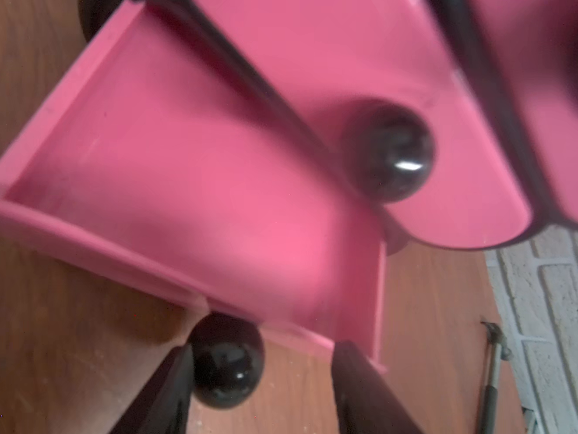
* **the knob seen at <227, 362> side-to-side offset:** 12 mm to the left
